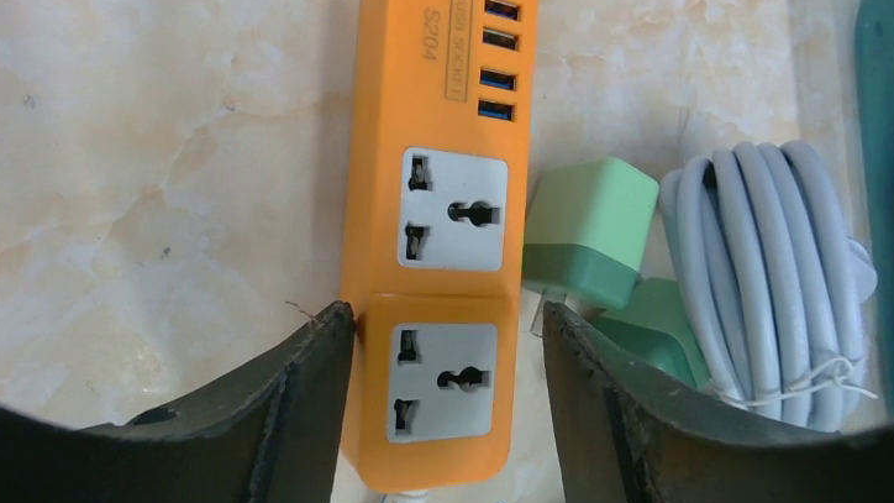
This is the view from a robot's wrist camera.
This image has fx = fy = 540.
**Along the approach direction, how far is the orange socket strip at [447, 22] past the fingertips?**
6.6 cm

